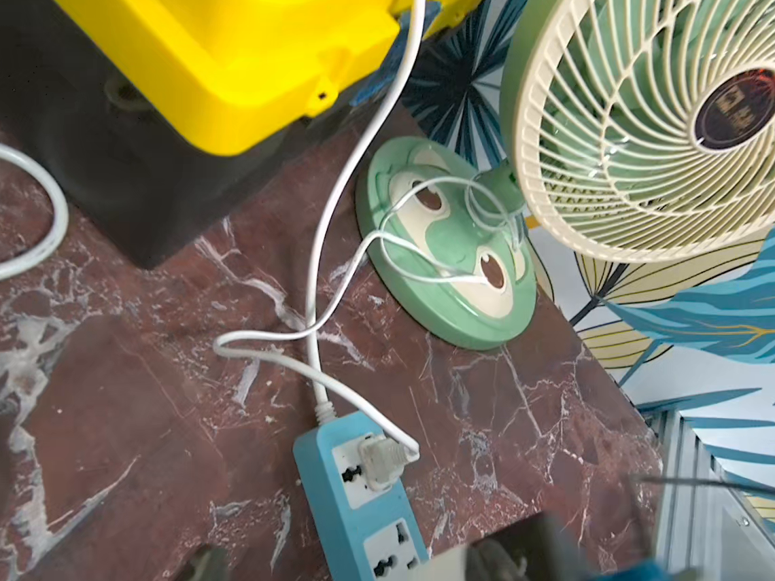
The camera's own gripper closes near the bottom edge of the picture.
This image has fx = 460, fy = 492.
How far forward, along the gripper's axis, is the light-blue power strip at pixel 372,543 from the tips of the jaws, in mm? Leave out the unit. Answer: 110
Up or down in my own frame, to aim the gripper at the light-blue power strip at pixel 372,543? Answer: down
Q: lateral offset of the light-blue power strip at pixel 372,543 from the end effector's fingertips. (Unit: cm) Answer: right by 1.5
